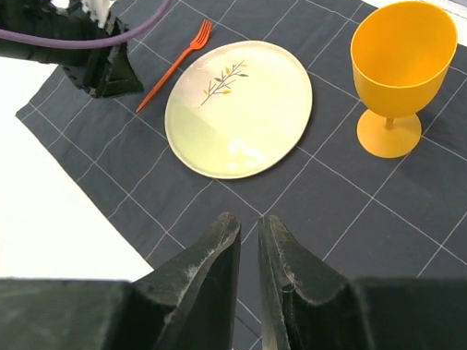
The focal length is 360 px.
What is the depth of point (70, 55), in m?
0.401
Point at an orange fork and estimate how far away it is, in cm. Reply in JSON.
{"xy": [199, 40], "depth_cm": 56.4}
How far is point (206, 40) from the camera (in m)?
0.561
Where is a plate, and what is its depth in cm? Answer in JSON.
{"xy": [239, 106], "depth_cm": 50.1}
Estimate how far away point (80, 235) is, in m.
0.511
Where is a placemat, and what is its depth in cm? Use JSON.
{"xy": [461, 208], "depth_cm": 39.0}
